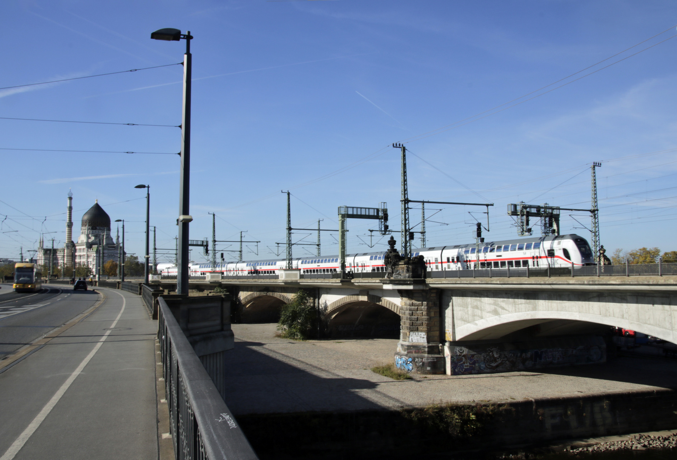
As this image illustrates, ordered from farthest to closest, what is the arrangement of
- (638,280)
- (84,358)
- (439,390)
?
1. (439,390)
2. (638,280)
3. (84,358)

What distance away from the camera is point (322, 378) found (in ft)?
79.5

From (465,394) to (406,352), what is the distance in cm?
526

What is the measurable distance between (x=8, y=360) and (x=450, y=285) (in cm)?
1902

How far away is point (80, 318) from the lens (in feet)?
72.3

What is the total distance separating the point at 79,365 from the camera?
33.7 ft

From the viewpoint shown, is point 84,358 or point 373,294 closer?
point 84,358

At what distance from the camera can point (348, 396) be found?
20250 millimetres

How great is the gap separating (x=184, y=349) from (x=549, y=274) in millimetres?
18491

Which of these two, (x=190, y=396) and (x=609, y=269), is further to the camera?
(x=609, y=269)

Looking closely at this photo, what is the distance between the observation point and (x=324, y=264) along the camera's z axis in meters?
54.6

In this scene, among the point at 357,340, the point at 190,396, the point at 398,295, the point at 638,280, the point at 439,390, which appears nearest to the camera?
the point at 190,396

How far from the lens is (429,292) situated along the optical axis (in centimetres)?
2619

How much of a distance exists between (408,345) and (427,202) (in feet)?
28.2

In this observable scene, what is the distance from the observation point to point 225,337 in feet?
36.1

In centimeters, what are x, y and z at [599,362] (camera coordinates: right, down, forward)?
(1576, 798, 2883)

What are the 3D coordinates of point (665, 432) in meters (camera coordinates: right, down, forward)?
(14.53, 9.01, 21.22)

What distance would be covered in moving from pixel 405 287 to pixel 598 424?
35.3ft

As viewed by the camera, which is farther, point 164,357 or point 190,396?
point 164,357

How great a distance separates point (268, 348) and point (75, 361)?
24.4 m

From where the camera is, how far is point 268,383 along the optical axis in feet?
72.4

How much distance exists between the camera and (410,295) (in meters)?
26.6

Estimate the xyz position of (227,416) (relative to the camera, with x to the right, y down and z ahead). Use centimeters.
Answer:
(-56, 94, 241)
